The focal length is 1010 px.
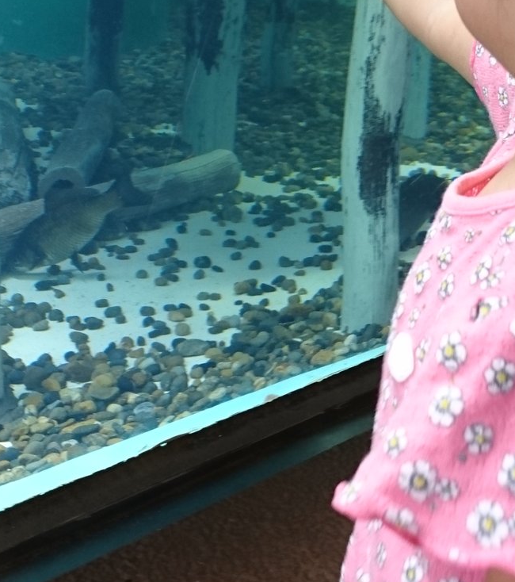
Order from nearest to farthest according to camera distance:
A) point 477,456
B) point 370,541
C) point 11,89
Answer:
point 477,456, point 370,541, point 11,89

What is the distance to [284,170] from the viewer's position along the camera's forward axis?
6.09 feet

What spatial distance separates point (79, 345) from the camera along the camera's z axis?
5.25 ft

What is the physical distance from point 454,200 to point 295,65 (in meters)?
1.22

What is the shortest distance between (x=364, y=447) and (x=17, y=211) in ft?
2.41

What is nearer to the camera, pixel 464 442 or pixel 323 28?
pixel 464 442

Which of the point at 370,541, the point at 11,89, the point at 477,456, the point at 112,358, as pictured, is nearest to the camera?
the point at 477,456

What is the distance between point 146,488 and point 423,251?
1.03 metres

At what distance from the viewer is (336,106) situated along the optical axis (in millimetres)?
1916

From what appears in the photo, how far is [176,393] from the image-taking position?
1.74 meters

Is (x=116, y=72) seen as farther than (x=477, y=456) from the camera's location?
Yes

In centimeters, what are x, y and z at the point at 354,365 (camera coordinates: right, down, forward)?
(18, 14, 191)

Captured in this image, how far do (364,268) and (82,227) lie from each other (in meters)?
0.74

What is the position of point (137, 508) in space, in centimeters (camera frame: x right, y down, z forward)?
(-19, 34, 158)

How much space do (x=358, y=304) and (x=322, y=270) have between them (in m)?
0.11

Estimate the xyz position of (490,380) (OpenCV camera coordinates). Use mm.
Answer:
(117, 44, 510)

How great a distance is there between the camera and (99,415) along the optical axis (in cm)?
165

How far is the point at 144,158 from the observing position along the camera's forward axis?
61.4 inches

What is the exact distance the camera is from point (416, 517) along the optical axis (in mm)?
527

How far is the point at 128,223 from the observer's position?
5.16 ft

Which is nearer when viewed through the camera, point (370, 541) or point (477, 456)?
point (477, 456)

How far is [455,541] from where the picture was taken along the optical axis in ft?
1.70

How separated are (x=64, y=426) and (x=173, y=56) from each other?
0.61 m
